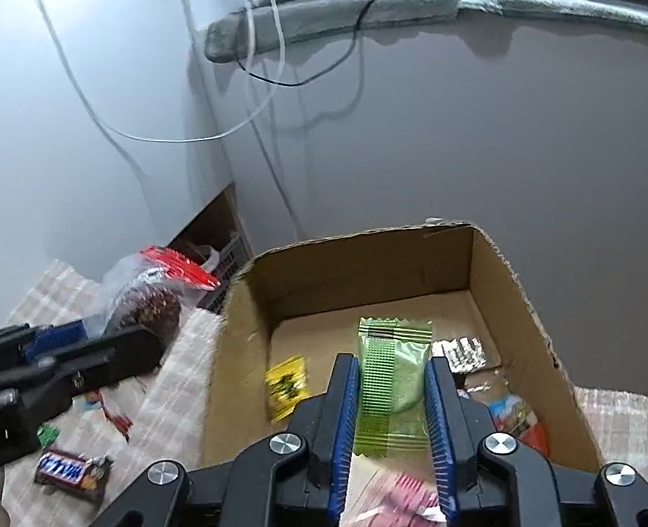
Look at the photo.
Between the green snack packet at pixel (391, 382) and the cardboard box at pixel (242, 349), how much farther out is the latter, in meters? A rough figure will do.
0.12 meters

How do the silver blister pack at pixel (464, 352) and the spot at pixel (553, 61) compare, which is closer to the camera?
the silver blister pack at pixel (464, 352)

Guess how far the yellow packet at pixel (288, 386) is from the lens. (in meters) A rough figure will do.
0.24 meters

Depth comparison between the spot at pixel (527, 319) and the spot at pixel (297, 2): which is farther?
the spot at pixel (297, 2)

Please tell me the depth of the spot at pixel (582, 390) as seen from the camera. (in meters) A rough figure will do.
0.20 meters

